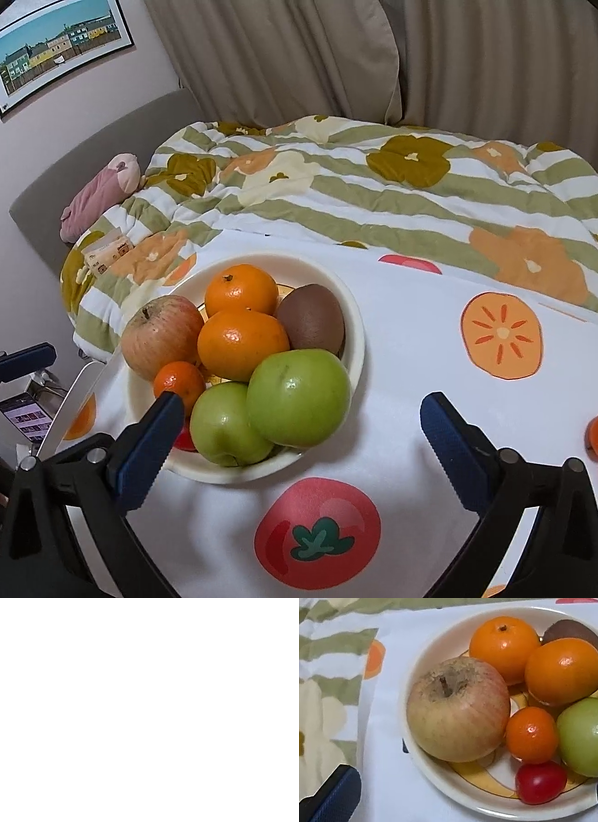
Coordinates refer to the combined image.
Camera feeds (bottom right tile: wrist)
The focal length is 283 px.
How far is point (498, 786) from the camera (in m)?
0.195
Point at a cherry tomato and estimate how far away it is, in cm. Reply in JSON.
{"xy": [540, 782], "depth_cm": 17.0}
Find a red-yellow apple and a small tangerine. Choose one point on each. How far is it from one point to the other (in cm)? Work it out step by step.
Red-yellow apple: at (456, 710), depth ≈ 16.5 cm
Small tangerine: at (531, 734), depth ≈ 16.6 cm
Offset in the image plane ≈ 4.7 cm
Depth offset = 16.6 − 16.5 = 0.1 cm
Total distance = √(offset in the image plane² + depth offset²) = √(4.7² + 0.1²) = 4.7 cm
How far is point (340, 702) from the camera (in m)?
0.505
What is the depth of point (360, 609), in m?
0.651
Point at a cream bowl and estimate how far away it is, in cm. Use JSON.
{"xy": [436, 774], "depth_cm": 17.6}
